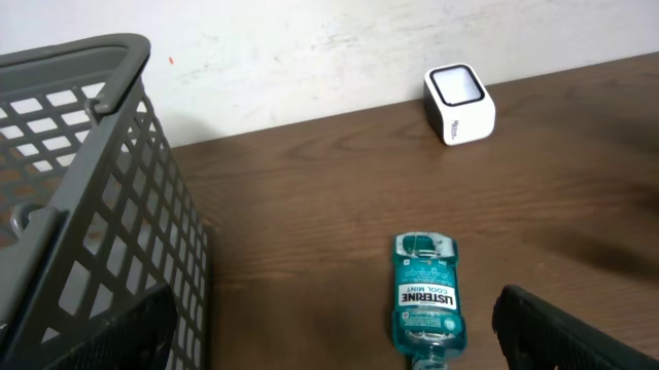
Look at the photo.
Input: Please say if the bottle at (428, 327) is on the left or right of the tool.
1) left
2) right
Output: 2) right
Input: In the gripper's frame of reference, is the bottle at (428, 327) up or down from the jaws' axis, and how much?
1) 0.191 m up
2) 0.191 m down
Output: 2) 0.191 m down
